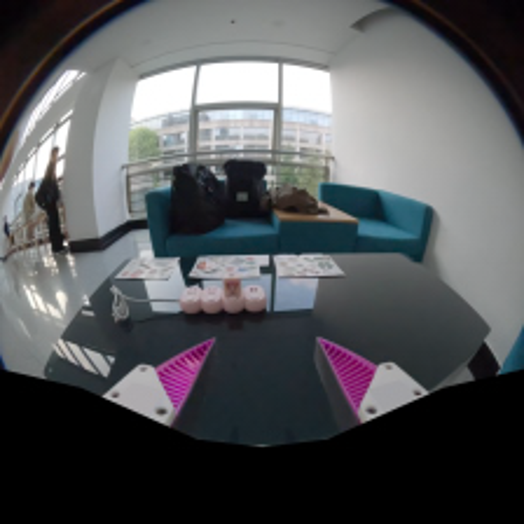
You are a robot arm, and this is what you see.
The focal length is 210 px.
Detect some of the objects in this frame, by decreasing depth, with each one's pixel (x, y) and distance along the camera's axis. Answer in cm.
teal sofa: [387, 221]; 154.4 cm
black backpack: [246, 188]; 136.0 cm
brown bag: [288, 197]; 109.0 cm
teal sofa: [270, 235]; 104.1 cm
black backpack: [197, 200]; 99.2 cm
sticker sheet: [286, 265]; 66.3 cm
sticker sheet: [232, 265]; 65.8 cm
sticker sheet: [150, 267]; 62.9 cm
pink cup: [253, 295]; 44.9 cm
pink cup: [211, 298]; 43.8 cm
pink cup: [232, 298]; 43.4 cm
pink cup: [190, 300]; 42.6 cm
white cable: [120, 300]; 40.7 cm

